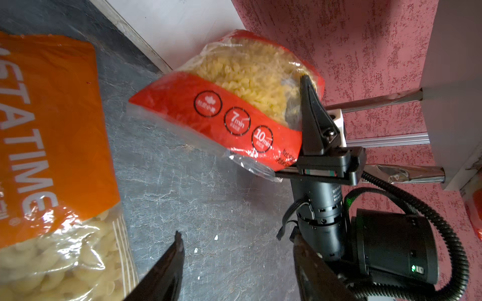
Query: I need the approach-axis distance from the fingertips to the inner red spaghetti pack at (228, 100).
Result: 7.9 centimeters
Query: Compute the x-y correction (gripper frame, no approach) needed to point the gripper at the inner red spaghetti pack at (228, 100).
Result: 0.7 centimeters left, 5.9 centimeters up
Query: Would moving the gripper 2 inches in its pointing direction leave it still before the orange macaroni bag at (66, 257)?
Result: no
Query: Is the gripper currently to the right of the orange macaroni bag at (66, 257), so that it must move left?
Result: yes
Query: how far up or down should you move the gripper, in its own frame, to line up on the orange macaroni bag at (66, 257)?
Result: 3.9 centimeters down
